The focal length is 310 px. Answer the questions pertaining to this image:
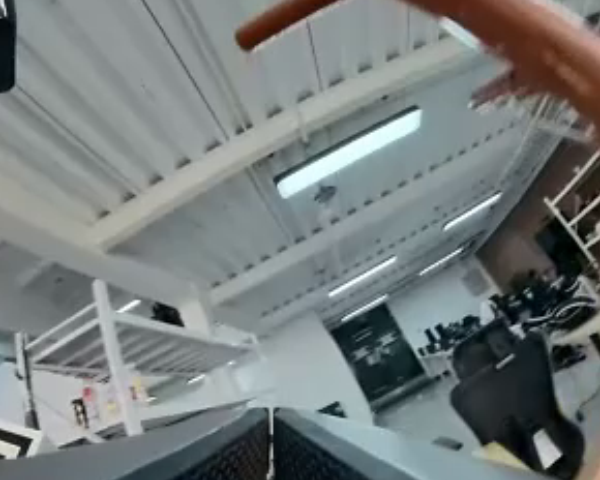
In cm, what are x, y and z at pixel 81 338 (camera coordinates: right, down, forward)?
(-103.5, 46.8, 124.3)

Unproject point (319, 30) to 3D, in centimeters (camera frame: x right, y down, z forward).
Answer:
(13.7, -127.1, 170.2)

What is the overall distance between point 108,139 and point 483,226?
6.371 m

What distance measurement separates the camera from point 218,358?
2521 millimetres

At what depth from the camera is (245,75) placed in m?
1.754

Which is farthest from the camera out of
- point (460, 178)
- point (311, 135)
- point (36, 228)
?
point (460, 178)

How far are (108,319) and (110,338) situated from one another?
0.085m

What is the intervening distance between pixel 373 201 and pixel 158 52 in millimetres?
3094

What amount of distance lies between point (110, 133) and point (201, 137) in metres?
0.590

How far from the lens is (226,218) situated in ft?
9.303

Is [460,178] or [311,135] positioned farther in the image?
[460,178]

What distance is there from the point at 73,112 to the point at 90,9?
57.4 centimetres

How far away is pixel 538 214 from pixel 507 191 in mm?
707

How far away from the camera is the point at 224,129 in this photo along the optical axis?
2011 mm

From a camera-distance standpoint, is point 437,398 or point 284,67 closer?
point 284,67

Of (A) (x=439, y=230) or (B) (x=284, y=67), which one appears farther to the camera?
(A) (x=439, y=230)

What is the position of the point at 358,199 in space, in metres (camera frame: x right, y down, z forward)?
(0.710, -0.484, 3.725)

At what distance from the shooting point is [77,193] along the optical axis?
1.817 m

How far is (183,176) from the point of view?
2065 millimetres

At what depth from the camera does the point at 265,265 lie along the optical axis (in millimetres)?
3889

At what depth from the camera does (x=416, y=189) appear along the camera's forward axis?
3.960 metres

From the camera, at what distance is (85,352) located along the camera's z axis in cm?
137.4

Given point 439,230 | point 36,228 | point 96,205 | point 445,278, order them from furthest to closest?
point 445,278 → point 439,230 → point 96,205 → point 36,228
